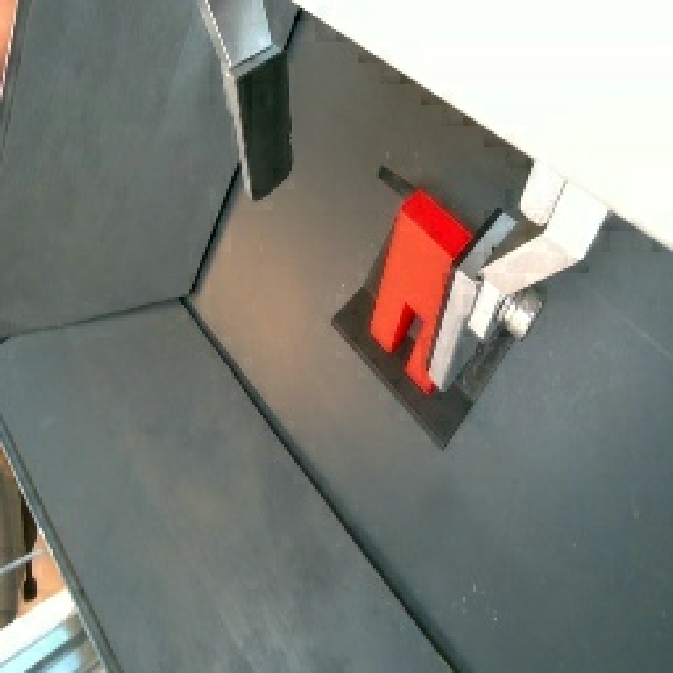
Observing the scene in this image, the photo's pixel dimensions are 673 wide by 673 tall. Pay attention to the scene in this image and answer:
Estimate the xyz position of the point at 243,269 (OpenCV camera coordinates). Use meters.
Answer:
(-0.091, -0.054, 0.438)

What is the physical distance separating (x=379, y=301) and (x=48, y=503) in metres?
0.345

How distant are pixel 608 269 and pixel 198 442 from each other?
0.370m

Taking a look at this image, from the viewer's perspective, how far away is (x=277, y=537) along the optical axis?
1.251ft

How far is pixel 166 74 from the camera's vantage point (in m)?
0.383

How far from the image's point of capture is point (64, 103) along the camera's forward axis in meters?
0.381

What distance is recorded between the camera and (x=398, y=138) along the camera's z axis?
1.138ft

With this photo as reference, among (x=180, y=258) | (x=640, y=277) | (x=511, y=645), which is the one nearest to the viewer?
(x=640, y=277)

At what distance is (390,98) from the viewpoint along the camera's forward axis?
13.69 inches

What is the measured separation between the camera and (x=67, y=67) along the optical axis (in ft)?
1.214

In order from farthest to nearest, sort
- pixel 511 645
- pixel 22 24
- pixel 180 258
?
pixel 180 258, pixel 22 24, pixel 511 645

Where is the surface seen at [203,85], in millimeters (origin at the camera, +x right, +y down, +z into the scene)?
(-120, -180, 390)

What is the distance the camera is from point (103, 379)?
17.29 inches

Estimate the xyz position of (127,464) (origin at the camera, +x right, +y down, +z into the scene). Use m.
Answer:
(-0.200, 0.095, 0.405)

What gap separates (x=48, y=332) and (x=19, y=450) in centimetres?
10.6

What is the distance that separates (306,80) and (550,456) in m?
0.322

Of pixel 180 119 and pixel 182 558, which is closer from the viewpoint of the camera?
pixel 182 558

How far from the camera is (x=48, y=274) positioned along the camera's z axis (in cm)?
44.0

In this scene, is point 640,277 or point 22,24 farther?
point 22,24

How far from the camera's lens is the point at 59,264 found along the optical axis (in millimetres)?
437

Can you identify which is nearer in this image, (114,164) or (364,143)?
(364,143)

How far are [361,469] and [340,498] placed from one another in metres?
0.034

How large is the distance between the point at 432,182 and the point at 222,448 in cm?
27.4
